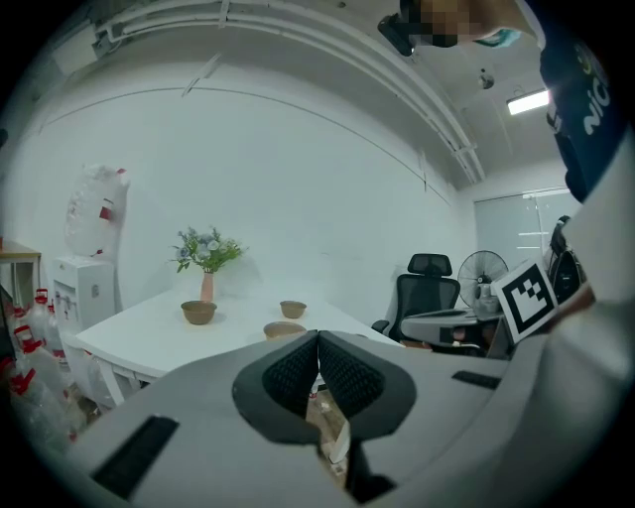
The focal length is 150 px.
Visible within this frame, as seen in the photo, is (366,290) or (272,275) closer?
(272,275)

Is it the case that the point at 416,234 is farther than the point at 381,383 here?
Yes

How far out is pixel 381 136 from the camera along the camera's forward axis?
4.086 ft

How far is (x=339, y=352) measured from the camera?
0.076 meters

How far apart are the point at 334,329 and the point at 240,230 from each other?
2.235 ft

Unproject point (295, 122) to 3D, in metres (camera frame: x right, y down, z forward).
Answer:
(-0.161, -0.985, 0.888)

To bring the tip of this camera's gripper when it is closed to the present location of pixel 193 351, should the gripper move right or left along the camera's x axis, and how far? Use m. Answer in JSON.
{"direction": "left", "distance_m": 0.288}

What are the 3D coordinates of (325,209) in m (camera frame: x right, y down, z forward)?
(0.060, -0.302, 0.968)

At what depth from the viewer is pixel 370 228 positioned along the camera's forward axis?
3.664ft

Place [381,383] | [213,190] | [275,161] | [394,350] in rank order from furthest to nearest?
[275,161] → [213,190] → [394,350] → [381,383]

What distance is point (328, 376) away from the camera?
8.4 centimetres

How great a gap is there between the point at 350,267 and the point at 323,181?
2.071ft

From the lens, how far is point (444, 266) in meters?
0.957

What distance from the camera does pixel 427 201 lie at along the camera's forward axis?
1509 mm

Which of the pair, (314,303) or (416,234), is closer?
(314,303)

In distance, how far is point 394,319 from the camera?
1.228 m

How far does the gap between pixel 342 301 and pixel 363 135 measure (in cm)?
146.7

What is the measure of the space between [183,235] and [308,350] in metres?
0.664

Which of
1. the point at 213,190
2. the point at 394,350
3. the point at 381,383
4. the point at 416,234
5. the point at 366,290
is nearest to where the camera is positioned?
the point at 381,383

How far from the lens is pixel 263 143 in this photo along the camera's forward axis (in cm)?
80.5

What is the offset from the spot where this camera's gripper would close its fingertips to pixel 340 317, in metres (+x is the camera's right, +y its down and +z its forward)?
(0.106, 0.241, 0.568)

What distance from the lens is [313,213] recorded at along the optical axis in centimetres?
93.1

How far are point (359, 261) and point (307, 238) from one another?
16.91 inches

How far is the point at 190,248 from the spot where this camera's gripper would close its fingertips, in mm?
619

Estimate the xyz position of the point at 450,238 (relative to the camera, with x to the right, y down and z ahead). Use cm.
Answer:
(198.9, -24.8, 178.0)

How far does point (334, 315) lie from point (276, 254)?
458mm

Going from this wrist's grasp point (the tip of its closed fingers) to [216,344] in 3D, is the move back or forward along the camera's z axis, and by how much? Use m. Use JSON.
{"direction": "forward", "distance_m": 0.193}
